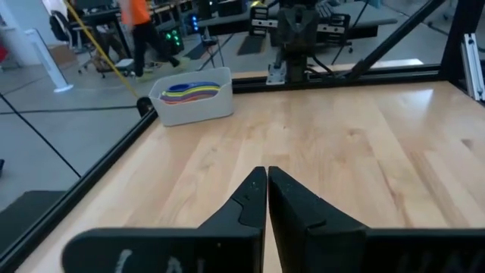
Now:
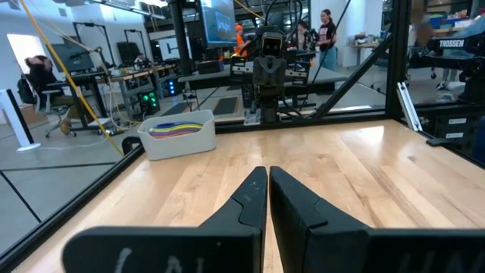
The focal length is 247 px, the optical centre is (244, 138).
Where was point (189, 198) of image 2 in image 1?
[201, 179]
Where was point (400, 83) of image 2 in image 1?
[468, 34]
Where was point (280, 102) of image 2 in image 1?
[309, 59]
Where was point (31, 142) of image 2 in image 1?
[66, 84]
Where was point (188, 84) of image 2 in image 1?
[207, 30]
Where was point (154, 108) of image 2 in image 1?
[177, 48]
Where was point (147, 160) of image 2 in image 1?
[161, 125]
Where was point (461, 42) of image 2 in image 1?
out of view
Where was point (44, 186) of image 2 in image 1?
[81, 127]
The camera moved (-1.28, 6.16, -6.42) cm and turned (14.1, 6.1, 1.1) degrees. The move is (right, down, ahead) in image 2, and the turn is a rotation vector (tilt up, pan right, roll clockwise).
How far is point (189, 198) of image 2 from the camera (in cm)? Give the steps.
Match in image 1: (201, 179)
Lens distortion: small
Corrected for the turn = (201, 179) rotated by (-14.1, -6.1, -1.1) degrees = (170, 249)
Shift in y = 249 - 198 = 51 px
Pixels from centre = 249 - 138 = 111 px
Depth = (focal length * move down - pixels from centre * move ahead) / shift = (247 * 6.16 - 111 * (-6.42)) / 51 = (1521.52 - (-712.62)) / 51 = 2234.14 / 51 = 43.8 cm
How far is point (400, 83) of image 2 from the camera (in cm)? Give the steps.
Match in image 1: (468, 34)
Lens distortion: small
Corrected for the turn = (468, 34) rotated by (-14.1, -6.1, -1.1) degrees = (411, 102)
Shift in y = 102 - 83 = 19 px
Pixels from centre = 102 - 138 = -36 px
Depth = (focal length * move down - pixels from centre * move ahead) / shift = (247 * 6.16 - (-36) * (-6.42)) / 19 = (1521.52 - 231.12) / 19 = 1290.4 / 19 = 67.9 cm
